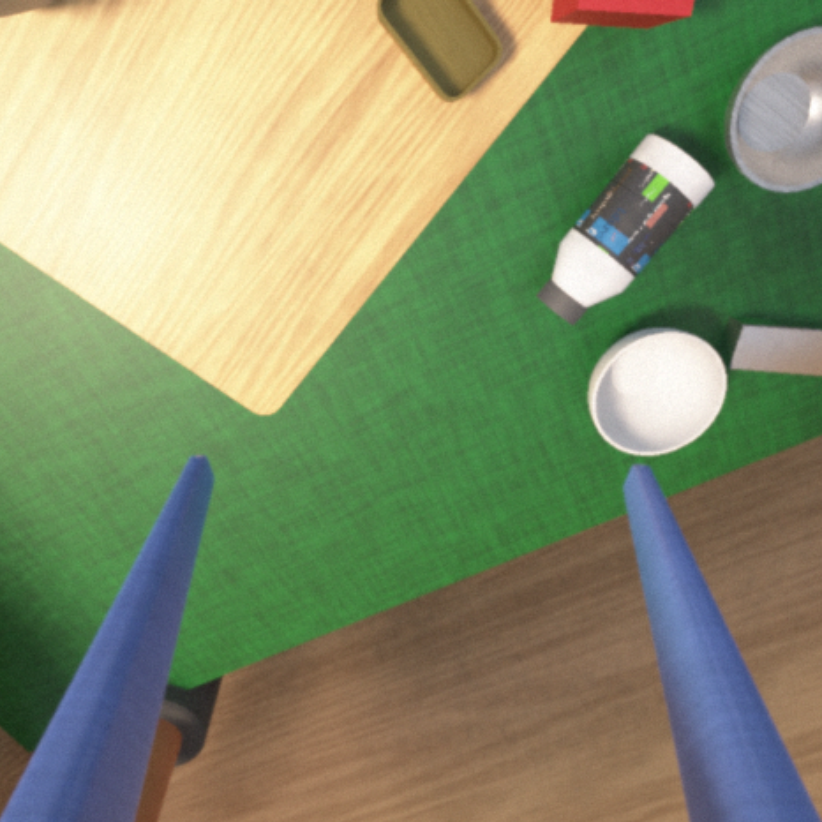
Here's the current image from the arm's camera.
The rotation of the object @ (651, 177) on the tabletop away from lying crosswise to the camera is 54°.
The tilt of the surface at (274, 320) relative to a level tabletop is 0°.
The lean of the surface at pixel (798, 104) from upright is 90°.
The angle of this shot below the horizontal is 65°.
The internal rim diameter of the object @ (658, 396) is 8.1 cm.
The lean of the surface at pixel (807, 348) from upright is 90°.
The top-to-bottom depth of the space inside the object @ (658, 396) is 4.2 cm.
